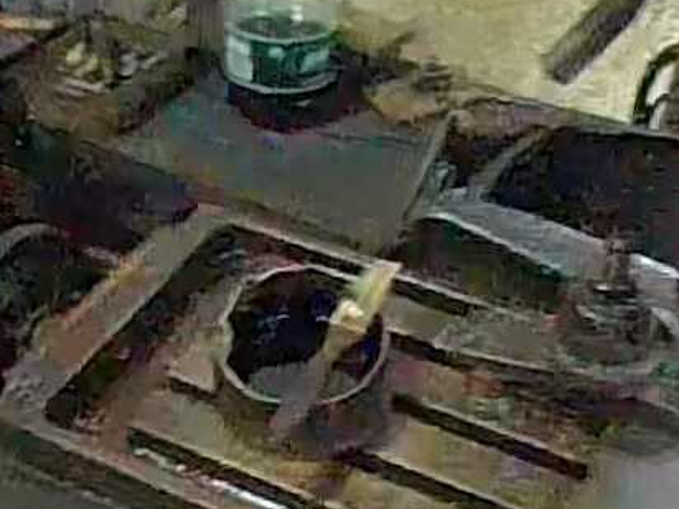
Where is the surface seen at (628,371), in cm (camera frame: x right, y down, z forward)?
(16.7, 6.8, 56.0)

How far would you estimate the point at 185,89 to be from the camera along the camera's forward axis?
172.3 centimetres

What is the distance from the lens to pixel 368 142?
1.681 metres

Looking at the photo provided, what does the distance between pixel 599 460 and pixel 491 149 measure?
32.3 cm

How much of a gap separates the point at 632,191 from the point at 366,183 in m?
1.007

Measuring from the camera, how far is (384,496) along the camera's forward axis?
567 mm

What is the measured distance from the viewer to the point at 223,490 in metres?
0.586

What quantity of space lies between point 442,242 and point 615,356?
0.689 feet

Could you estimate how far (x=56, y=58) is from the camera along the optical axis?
1682 millimetres

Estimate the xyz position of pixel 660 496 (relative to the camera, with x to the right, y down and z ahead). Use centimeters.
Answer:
(18.5, 13.9, 55.3)

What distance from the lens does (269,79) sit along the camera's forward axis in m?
1.619

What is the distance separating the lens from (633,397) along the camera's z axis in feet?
1.833

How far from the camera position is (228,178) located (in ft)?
5.594

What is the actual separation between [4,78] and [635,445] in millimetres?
1375

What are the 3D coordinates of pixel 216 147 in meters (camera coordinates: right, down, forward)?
(-0.204, -0.177, 1.710)

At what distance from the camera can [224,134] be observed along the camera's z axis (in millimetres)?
1704
